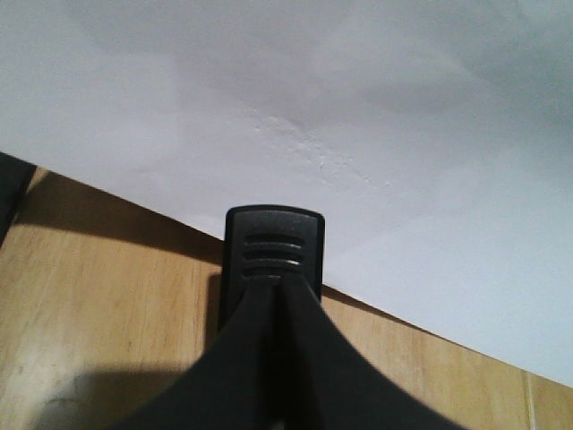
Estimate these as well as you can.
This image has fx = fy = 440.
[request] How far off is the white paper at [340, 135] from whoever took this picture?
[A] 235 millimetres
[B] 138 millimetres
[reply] A
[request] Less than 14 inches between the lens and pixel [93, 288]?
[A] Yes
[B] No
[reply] A
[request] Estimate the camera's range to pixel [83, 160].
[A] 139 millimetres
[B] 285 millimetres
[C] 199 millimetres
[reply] C
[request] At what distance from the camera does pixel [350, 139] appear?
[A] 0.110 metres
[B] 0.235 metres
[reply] B
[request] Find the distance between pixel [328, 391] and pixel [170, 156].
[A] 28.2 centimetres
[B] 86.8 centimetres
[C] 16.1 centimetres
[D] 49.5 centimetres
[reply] C
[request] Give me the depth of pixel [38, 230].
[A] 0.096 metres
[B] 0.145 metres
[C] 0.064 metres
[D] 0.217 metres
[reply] D
